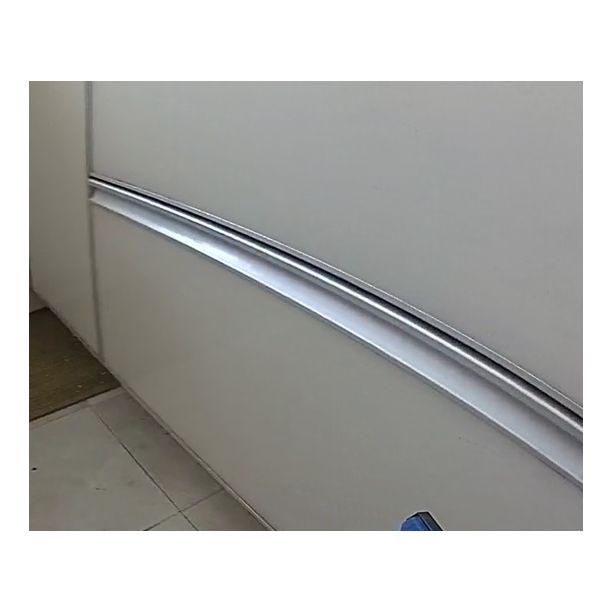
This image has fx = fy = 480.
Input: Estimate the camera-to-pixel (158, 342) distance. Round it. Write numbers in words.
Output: fifty-nine centimetres
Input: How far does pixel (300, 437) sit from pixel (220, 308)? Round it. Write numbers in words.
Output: fifteen centimetres
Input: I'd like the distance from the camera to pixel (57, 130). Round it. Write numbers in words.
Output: sixty-six centimetres
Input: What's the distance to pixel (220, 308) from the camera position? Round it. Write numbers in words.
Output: forty-eight centimetres
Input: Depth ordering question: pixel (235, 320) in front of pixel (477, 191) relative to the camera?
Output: no
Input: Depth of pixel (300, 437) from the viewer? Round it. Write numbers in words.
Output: forty-four centimetres
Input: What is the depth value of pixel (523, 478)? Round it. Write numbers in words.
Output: twenty-eight centimetres
